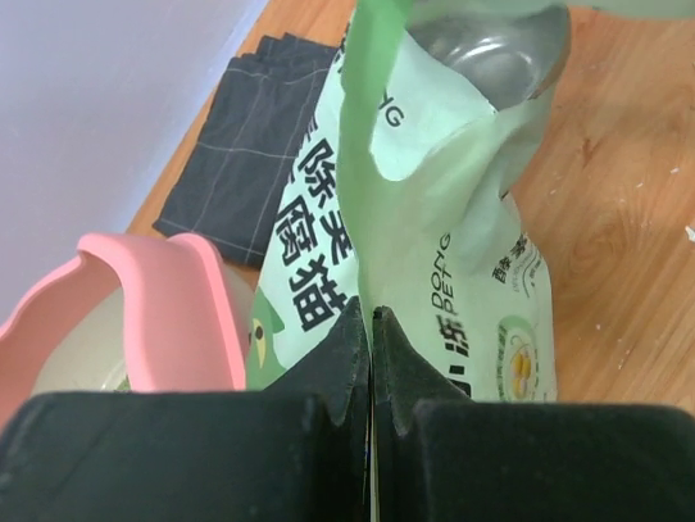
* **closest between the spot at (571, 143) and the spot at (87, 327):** The spot at (571, 143).
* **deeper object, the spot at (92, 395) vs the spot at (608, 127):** The spot at (608, 127).
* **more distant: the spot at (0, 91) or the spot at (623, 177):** The spot at (0, 91).
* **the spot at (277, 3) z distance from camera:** 64.7 cm.
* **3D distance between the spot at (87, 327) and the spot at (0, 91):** 28.1 cm.
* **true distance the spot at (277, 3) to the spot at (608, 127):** 48.2 cm.
